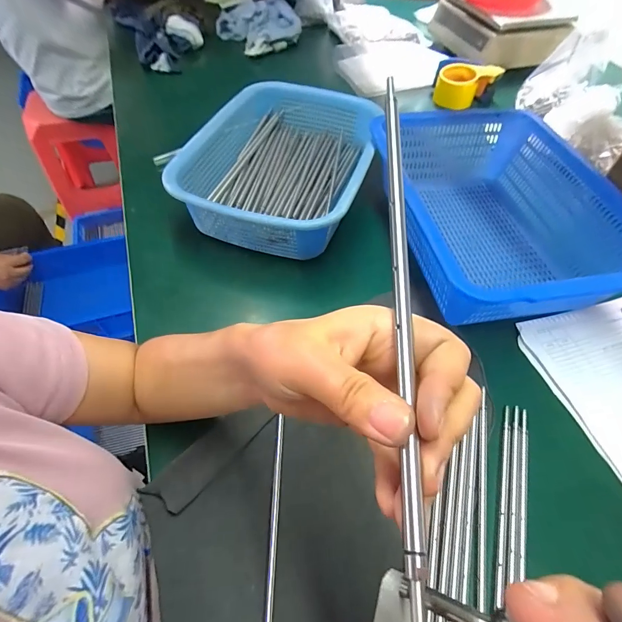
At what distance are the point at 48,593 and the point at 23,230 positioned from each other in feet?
4.035

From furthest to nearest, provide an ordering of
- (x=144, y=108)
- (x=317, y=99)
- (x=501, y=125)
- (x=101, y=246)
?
1. (x=101, y=246)
2. (x=144, y=108)
3. (x=317, y=99)
4. (x=501, y=125)

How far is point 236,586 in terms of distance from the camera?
28.5 centimetres

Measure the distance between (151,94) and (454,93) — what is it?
66.5 centimetres

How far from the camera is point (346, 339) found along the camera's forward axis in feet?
0.535

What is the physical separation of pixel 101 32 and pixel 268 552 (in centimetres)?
114.9

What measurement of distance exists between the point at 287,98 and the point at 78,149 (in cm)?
119.5

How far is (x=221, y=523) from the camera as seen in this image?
1.029ft

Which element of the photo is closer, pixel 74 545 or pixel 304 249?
pixel 74 545

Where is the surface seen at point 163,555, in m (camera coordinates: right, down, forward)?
(-0.121, 0.200, 0.296)

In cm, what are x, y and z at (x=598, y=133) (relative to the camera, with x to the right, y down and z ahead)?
(50.3, -31.0, 60.8)

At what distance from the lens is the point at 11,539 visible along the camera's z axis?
17.7cm

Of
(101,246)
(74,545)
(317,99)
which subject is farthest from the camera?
(101,246)

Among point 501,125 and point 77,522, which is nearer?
point 77,522

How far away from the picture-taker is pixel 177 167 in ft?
1.497

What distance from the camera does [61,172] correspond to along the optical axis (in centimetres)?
116.3

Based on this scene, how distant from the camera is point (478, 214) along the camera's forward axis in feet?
1.822

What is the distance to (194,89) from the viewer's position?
2.536 ft

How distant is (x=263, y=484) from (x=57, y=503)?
17.0cm

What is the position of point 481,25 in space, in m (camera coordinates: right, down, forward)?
(0.366, -0.615, 0.752)

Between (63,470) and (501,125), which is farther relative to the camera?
(501,125)

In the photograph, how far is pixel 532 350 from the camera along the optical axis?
1.372 feet

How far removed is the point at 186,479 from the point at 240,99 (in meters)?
0.540
